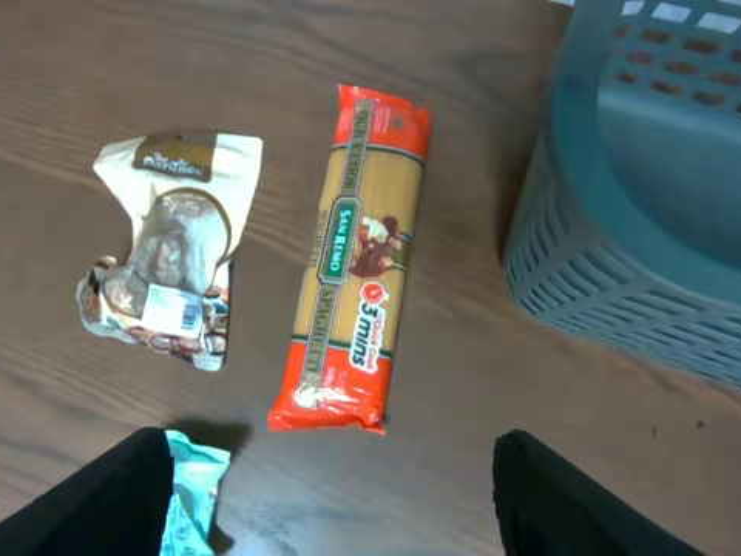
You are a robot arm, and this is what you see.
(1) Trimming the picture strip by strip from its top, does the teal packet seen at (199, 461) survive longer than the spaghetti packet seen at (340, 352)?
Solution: yes
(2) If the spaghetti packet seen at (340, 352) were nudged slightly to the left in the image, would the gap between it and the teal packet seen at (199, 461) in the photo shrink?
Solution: yes
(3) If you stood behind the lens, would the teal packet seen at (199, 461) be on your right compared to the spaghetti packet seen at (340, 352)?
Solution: no
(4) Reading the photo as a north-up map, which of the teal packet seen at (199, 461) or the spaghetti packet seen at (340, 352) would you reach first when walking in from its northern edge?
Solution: the spaghetti packet
